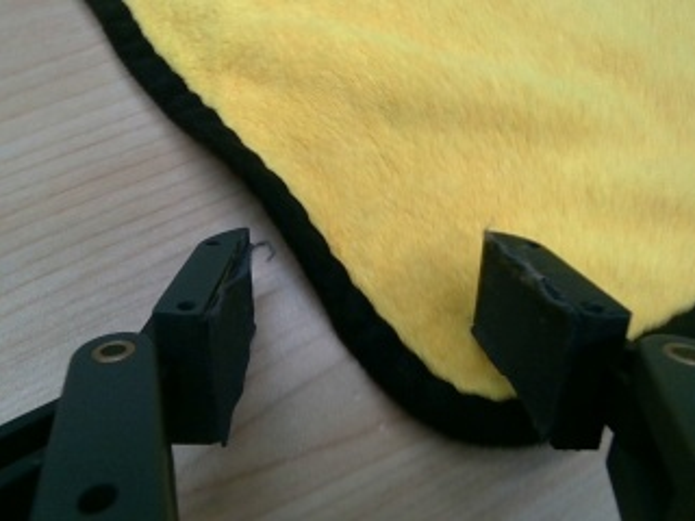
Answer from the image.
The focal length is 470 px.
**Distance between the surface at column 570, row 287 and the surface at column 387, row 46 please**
9.8 cm

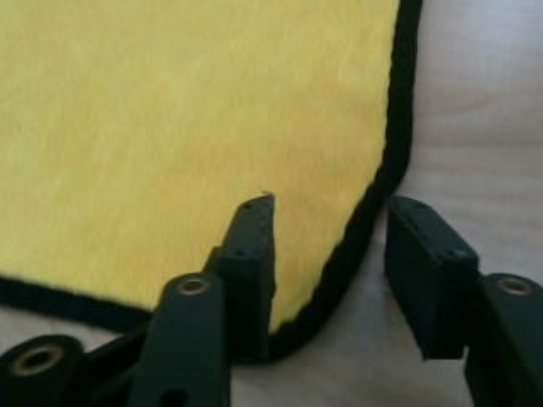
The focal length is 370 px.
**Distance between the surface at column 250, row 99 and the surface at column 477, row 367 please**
12.6 cm

